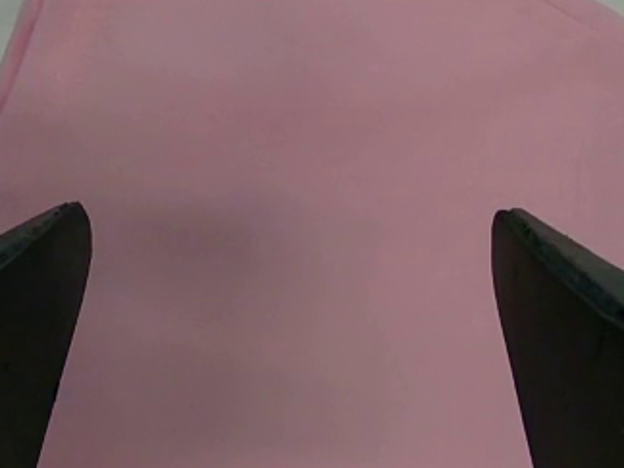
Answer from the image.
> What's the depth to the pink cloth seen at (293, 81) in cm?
24.3 centimetres.
